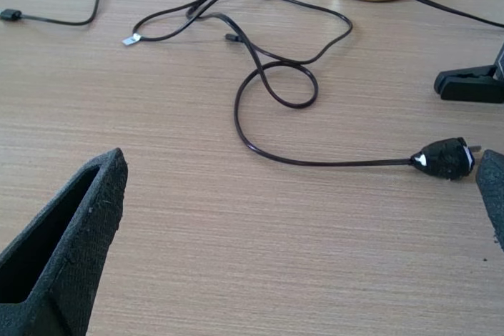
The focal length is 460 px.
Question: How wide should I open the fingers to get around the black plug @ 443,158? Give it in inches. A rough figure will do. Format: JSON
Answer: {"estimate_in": 1}

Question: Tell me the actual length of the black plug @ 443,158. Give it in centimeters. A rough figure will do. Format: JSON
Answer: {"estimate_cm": 4}

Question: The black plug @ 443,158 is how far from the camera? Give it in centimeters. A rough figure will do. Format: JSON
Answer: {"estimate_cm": 33}

